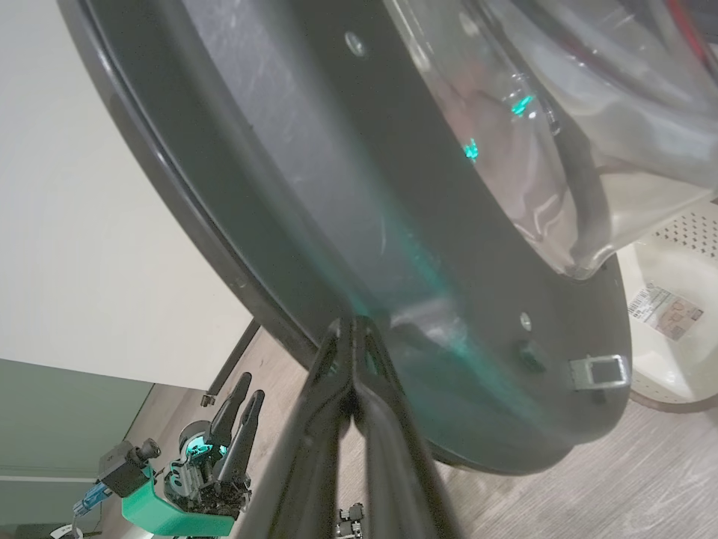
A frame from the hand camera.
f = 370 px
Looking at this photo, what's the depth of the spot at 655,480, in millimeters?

475 millimeters

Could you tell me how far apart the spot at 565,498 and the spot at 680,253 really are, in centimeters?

41.8 centimeters

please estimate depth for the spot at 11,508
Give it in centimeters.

175.0 centimeters

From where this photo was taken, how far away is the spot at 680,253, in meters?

0.560 meters

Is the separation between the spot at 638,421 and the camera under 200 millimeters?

No

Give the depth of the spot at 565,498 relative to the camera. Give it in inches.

21.2 inches

